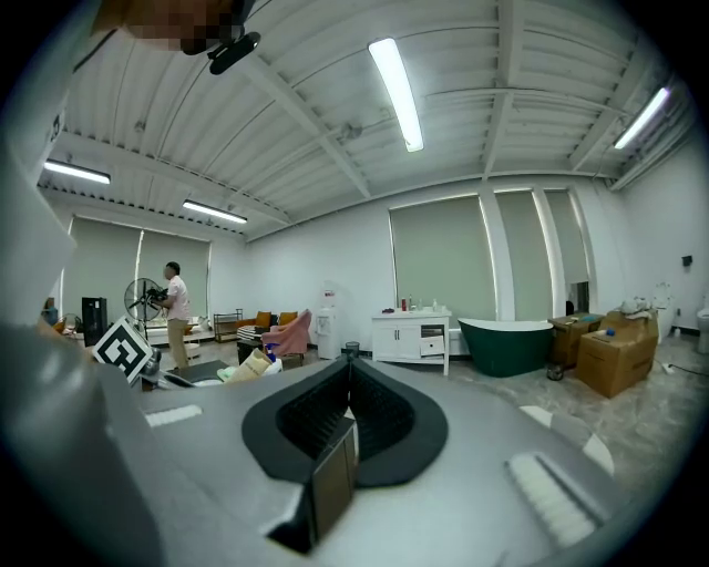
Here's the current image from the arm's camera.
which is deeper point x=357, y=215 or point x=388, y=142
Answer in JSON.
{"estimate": "point x=357, y=215"}
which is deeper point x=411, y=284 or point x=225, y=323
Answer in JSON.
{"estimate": "point x=225, y=323"}
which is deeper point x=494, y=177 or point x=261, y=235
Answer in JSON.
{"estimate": "point x=261, y=235"}
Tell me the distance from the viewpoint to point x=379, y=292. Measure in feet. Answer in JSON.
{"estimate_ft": 10.9}
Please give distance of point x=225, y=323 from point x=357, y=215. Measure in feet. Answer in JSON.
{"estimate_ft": 15.7}
